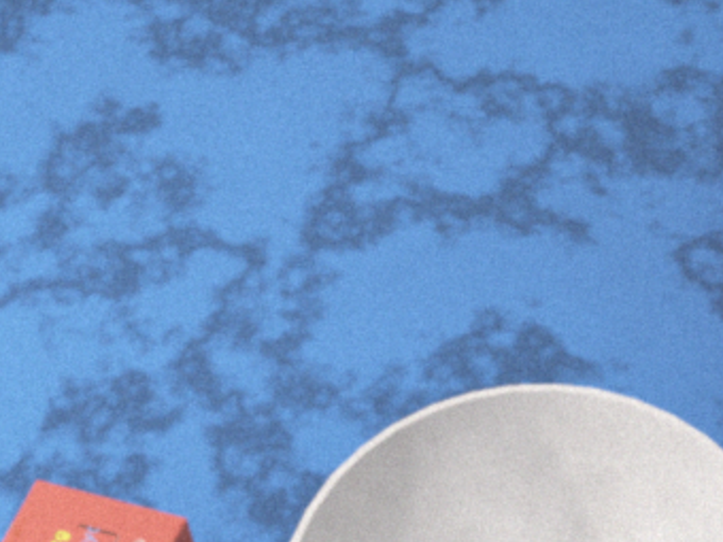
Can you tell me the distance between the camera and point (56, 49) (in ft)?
3.494

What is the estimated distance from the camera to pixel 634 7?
3.441ft

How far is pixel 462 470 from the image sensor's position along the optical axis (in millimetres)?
823

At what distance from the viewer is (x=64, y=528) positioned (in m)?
0.787

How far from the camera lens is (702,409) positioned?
34.69 inches

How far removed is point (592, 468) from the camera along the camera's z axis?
0.820 m

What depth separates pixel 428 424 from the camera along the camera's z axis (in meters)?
0.806

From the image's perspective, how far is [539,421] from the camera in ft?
2.676
